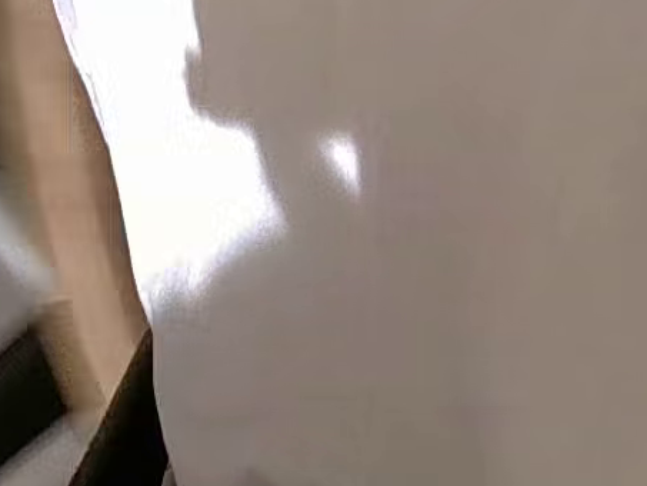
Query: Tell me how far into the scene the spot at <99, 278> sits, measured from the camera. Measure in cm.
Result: 17.8 centimetres
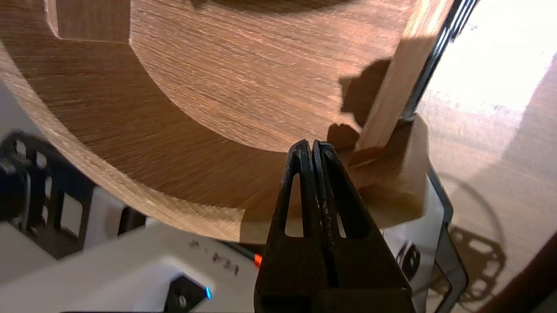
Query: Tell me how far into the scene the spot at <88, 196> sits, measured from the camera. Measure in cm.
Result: 35.1 centimetres
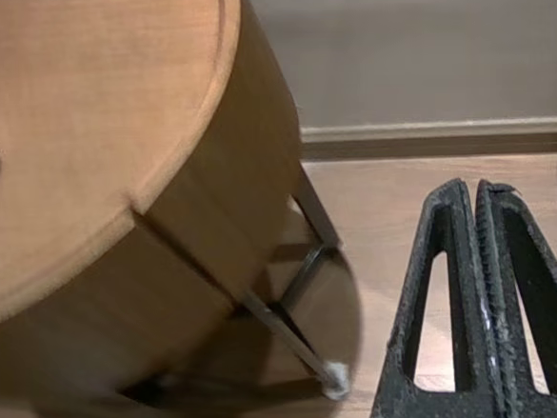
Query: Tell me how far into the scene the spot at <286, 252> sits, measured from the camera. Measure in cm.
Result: 97.7 centimetres
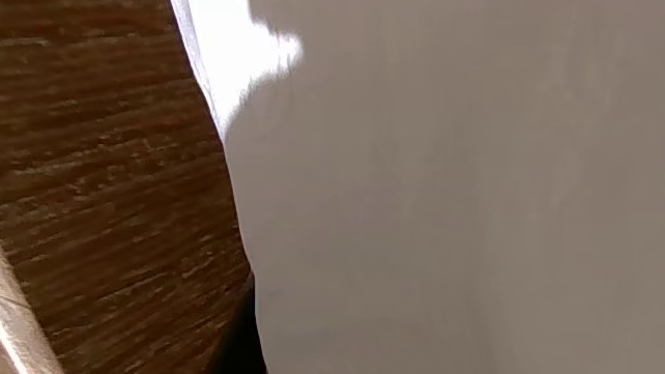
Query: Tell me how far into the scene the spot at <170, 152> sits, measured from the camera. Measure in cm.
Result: 17.1 centimetres
